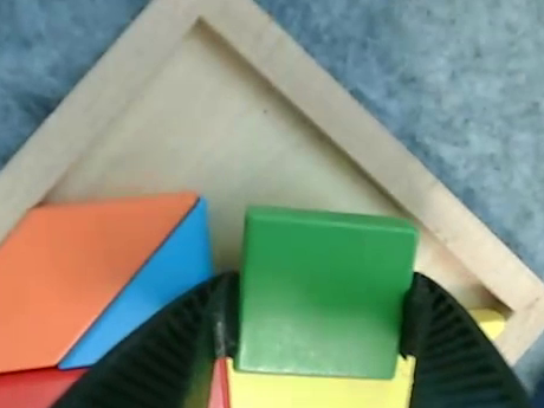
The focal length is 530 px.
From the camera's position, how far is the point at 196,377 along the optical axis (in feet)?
0.315

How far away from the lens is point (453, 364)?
0.304ft

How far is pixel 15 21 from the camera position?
4.44 inches

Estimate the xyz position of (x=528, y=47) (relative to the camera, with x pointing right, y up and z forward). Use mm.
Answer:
(63, 38, 129)

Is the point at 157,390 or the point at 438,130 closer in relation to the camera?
the point at 157,390

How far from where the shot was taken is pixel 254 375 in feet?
0.412

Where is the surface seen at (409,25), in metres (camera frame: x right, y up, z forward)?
(0.033, 0.042, 0.124)

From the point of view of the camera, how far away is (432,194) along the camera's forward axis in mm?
124

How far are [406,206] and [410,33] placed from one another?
4.1 centimetres

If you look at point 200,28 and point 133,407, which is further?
point 200,28

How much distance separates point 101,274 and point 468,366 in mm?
76

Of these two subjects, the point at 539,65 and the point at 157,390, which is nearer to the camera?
the point at 157,390

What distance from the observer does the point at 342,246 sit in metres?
0.107

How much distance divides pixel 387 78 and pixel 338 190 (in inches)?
1.15

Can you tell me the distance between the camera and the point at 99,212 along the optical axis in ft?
0.374

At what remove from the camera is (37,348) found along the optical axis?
0.385ft

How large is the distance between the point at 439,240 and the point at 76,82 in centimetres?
9.0

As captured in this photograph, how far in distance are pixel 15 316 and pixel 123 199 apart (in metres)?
0.034

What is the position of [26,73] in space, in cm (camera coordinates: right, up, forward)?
(-5.2, 2.8, 11.5)

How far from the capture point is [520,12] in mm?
128

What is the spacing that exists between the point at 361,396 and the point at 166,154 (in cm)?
7.5
